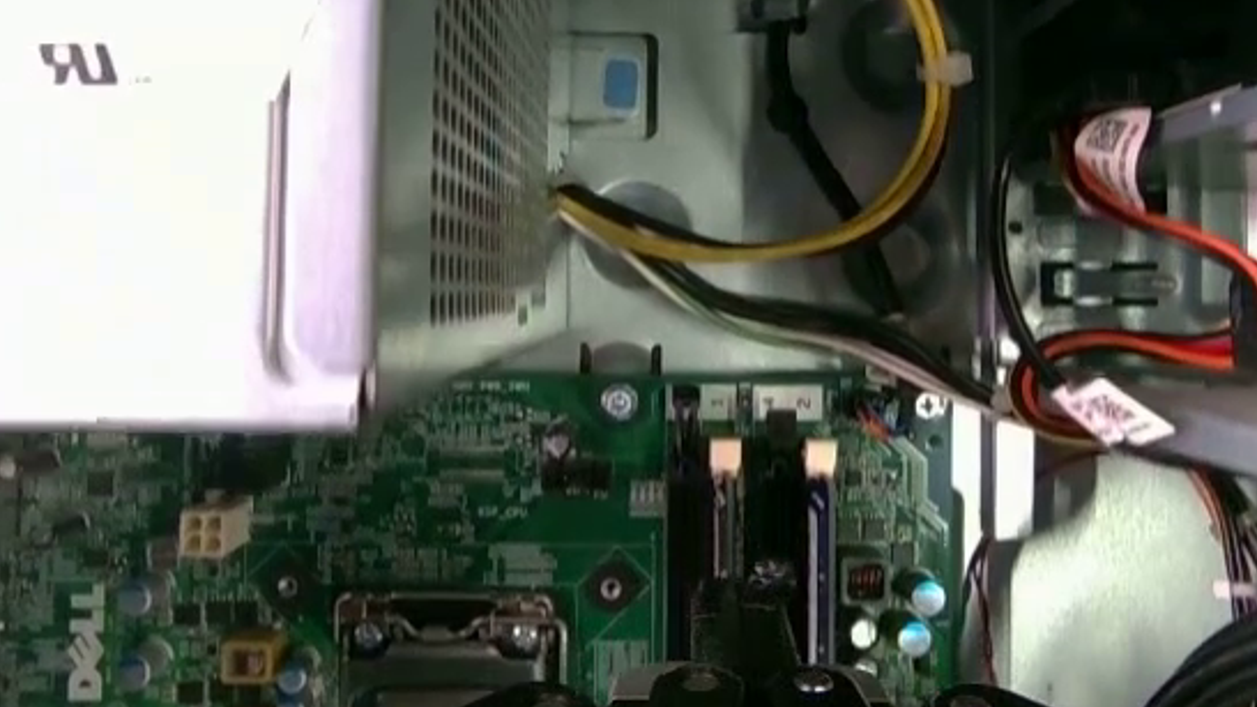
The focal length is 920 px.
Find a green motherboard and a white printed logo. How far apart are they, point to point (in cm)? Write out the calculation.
Green motherboard: at (203, 616), depth ≈ 21.0 cm
White printed logo: at (84, 685), depth ≈ 20.9 cm
Gap across the image ≈ 3.2 cm
Depth gap = 21.0 - 20.9 = 0.1 cm
Distance = √(gap across the image² + depth gap²) = √(3.2² + 0.1²) = 3.2 cm
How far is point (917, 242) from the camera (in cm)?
22.7
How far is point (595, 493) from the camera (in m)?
0.213
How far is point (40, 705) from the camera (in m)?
0.208
